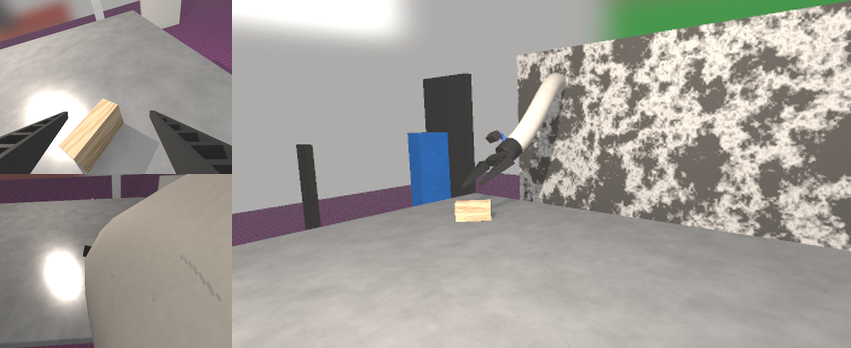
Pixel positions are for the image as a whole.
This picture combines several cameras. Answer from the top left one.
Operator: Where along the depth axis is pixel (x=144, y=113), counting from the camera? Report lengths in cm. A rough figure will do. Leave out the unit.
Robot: 24
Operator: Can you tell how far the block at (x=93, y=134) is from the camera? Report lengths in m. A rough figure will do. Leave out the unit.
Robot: 0.17
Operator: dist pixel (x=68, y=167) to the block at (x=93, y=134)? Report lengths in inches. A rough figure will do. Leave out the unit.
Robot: 3
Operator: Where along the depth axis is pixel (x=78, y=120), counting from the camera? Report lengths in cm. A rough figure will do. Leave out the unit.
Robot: 26
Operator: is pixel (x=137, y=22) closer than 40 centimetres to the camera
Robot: nope
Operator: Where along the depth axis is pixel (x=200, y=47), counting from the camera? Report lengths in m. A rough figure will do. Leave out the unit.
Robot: 1.62
